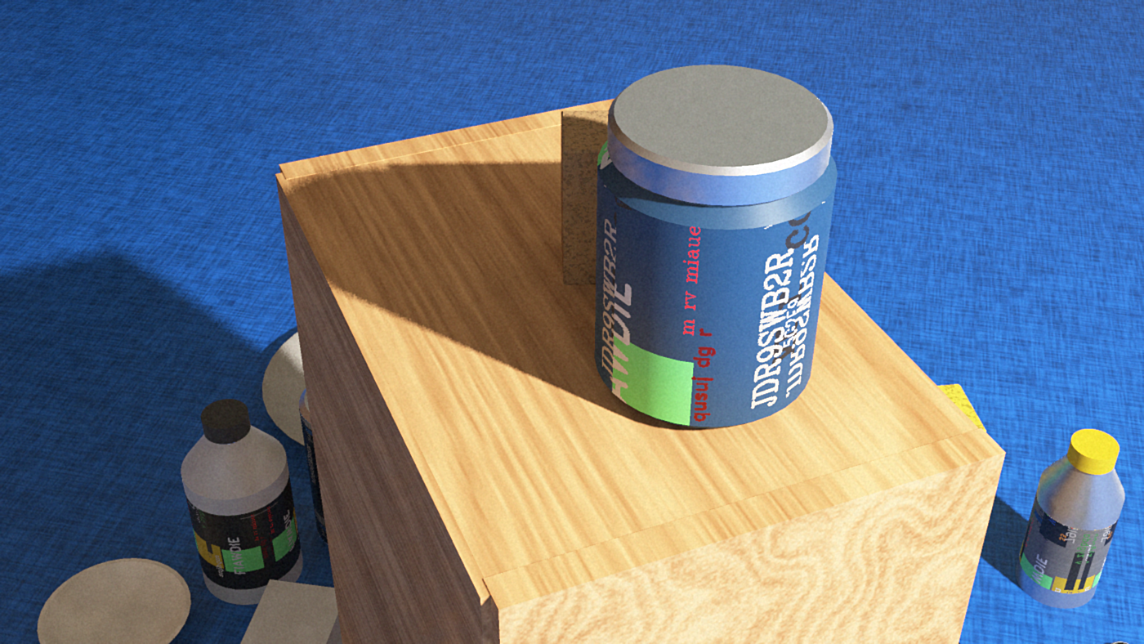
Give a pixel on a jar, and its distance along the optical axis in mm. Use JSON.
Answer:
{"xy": [712, 243], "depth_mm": 455}

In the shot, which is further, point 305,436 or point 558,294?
point 305,436

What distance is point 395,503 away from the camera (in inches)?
21.72

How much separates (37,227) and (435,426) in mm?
966

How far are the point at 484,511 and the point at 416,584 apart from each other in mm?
90

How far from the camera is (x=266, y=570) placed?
3.136 ft

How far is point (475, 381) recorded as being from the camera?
1.744 ft

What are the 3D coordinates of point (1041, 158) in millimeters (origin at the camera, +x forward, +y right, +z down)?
(1459, 485, -169)

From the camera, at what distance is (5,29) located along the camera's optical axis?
5.581 ft

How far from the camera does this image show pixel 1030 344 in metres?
1.206

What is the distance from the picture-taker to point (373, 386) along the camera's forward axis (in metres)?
0.539

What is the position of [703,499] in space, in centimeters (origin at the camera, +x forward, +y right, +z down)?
(48.0, 4.5, 6.0)

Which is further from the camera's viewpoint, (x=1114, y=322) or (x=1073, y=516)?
(x=1114, y=322)

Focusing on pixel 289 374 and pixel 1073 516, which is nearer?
pixel 1073 516

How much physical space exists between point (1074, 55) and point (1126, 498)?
76.3 centimetres

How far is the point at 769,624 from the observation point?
0.502 metres

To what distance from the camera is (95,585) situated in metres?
0.967

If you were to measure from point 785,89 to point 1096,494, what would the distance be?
538 millimetres
